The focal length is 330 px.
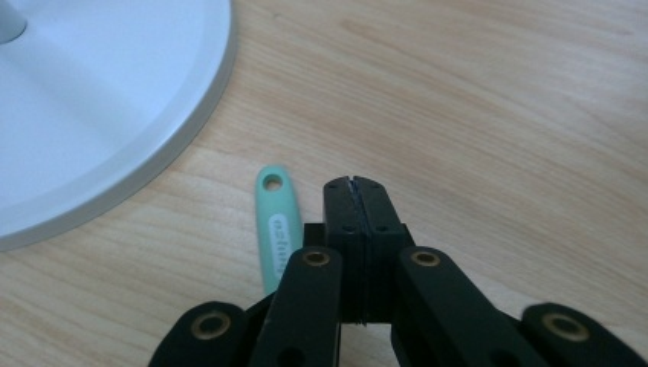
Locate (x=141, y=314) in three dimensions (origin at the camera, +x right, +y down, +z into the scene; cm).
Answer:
(-6.7, 4.9, 12.2)

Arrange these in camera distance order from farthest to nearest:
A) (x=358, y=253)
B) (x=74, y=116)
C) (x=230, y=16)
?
(x=230, y=16) → (x=74, y=116) → (x=358, y=253)

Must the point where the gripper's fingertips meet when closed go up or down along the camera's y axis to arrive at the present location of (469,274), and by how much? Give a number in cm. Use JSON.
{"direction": "down", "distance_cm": 2.9}

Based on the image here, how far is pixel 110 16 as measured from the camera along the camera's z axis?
0.161 metres

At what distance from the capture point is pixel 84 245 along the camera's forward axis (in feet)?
0.431

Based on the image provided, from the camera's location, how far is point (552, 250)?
131 mm

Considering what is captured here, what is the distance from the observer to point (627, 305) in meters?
0.124

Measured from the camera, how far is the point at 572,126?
0.153m

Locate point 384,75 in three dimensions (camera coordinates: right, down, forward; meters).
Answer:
(0.030, -0.053, 0.163)

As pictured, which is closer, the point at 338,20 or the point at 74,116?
the point at 74,116

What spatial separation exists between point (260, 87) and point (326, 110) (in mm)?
34

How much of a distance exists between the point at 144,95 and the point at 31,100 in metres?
0.049

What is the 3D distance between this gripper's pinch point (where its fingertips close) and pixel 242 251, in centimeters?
4.9

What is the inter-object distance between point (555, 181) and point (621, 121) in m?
0.049

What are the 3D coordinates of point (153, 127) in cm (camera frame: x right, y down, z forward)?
(-7.1, -2.3, 13.9)

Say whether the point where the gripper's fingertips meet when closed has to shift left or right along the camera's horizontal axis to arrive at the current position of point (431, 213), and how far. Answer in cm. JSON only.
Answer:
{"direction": "right", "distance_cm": 3.6}

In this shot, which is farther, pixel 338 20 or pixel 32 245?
pixel 338 20

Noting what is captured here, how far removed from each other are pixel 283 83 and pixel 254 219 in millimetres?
68

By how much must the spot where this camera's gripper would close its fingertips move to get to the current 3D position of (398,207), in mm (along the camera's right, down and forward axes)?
(22, 3, 25)

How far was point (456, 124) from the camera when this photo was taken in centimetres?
15.3

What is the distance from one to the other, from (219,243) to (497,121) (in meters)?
0.135

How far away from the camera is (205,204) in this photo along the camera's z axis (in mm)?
138

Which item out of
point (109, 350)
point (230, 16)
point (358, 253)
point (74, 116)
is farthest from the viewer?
point (230, 16)

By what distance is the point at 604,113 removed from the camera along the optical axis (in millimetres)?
155

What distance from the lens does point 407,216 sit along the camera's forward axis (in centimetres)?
13.6

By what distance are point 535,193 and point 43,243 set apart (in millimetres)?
203
